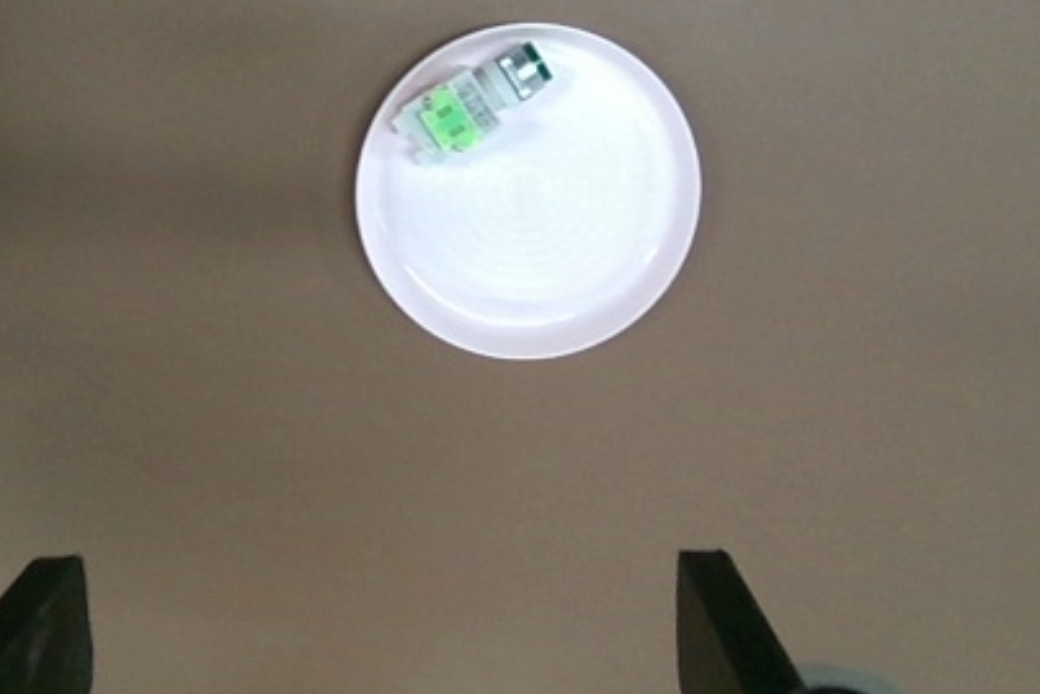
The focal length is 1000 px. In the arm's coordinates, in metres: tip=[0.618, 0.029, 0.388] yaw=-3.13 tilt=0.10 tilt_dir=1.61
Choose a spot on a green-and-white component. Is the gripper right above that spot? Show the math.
Green-and-white component: at (447, 119)
Spot straight below the gripper: (419, 163)
Error right in the image: about 0.015 m
Error up in the image: about 0.026 m
Image right, in the arm's axes = (cos(yaw), sin(yaw)) = (cos(-3.13), sin(-3.13)) = (-1.000, -0.012)
Image up, in the arm's axes = (-sin(yaw), cos(yaw)) = (0.012, -1.000)
Move = error right * image right + error up * image up = 0.015 * (-1.000, -0.012) + 0.026 * (0.012, -1.000) = (-0.015, -0.026) m
Target = tip + move = (0.618, 0.029) + (-0.015, -0.026) = (0.603, 0.003) m
Distance to move = sqrt((-0.015)^2 + (-0.026)^2) = 0.030 m
Lined up (within 0.02 m)? 0.030 >= 0.02, so no
